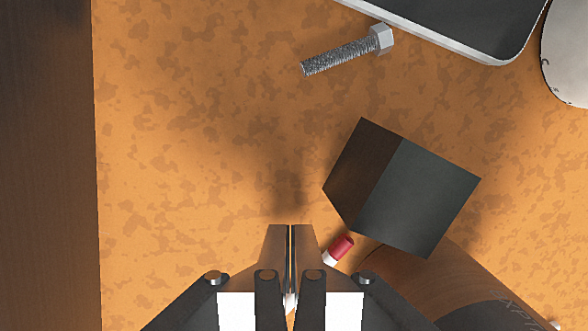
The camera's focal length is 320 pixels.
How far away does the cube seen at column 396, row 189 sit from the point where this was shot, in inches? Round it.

It's roughly 4 inches from the lens.

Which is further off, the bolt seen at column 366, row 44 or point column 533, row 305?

It would be point column 533, row 305.

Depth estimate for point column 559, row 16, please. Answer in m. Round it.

Looks like 0.12 metres.

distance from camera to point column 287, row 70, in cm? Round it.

12 centimetres, roughly.

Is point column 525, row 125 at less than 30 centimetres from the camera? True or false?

true

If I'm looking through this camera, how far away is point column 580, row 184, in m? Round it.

The depth is 0.16 metres.

